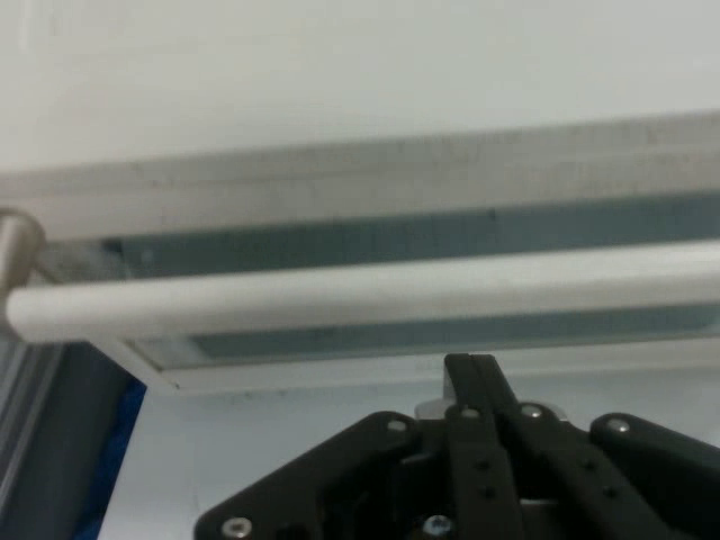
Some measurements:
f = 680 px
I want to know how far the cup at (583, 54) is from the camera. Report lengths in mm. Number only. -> no cup in view
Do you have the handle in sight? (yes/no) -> yes
